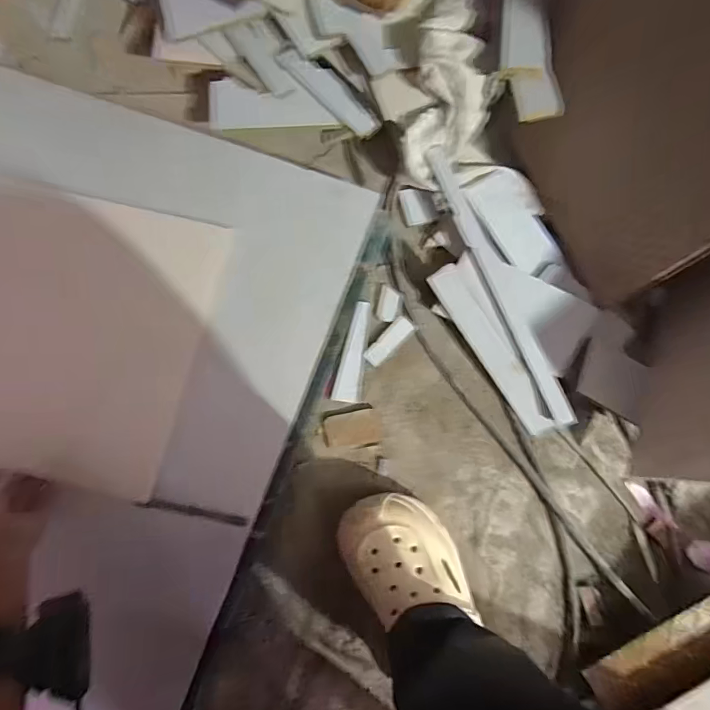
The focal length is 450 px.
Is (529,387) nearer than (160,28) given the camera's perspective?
Yes

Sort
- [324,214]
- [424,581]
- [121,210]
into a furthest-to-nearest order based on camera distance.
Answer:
[324,214], [121,210], [424,581]

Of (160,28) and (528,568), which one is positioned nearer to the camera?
(528,568)

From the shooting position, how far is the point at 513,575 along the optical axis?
1.859 feet

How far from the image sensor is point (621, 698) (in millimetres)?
518

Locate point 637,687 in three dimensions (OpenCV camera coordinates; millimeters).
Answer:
(325, 383, 519)

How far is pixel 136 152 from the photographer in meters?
0.556

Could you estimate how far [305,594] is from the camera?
1.916ft

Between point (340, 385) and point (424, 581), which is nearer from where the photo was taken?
point (424, 581)

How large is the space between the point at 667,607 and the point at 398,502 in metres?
0.364

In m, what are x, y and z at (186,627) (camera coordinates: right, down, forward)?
(-0.191, 0.308, 0.508)

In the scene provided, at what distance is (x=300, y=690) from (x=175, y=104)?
83.3 cm

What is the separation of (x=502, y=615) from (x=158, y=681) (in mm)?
400

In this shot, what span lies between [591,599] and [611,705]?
0.352ft

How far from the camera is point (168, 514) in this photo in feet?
1.715

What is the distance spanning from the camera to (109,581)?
0.476m

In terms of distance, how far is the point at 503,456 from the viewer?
23.36 inches

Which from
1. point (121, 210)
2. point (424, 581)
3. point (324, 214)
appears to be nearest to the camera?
point (424, 581)

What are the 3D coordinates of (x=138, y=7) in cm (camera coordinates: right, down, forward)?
(-34.2, -55.0, 71.2)

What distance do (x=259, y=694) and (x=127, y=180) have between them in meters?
0.641

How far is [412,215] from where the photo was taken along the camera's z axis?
64.3cm

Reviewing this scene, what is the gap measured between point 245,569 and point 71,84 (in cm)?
75.6

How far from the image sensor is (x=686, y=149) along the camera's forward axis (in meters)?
0.526
